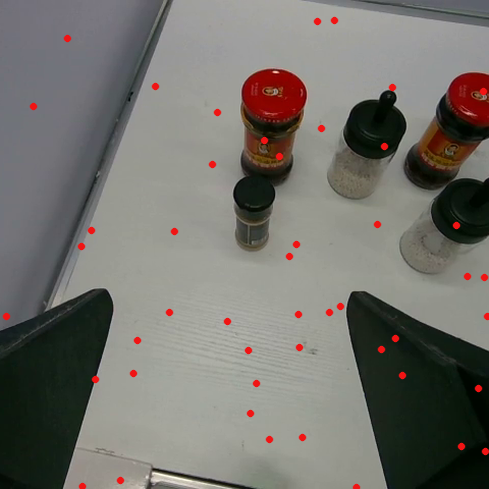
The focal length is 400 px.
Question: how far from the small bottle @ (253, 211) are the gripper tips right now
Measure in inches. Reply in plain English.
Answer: The separation between the fingertips and the small bottle @ (253, 211) measures 9.1 in.

